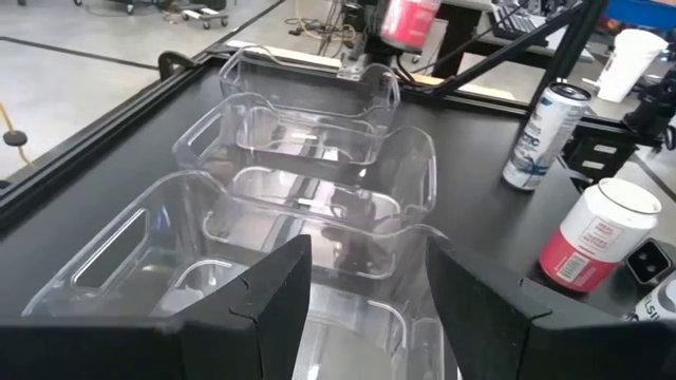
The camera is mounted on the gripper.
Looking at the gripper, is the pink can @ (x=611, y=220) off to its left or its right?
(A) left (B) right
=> B
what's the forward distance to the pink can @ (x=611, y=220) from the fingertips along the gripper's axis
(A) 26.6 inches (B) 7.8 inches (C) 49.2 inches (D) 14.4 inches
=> B
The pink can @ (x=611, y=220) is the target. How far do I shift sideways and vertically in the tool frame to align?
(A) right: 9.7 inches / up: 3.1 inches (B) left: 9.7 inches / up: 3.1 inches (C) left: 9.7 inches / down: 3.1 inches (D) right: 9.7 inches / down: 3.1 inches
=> D
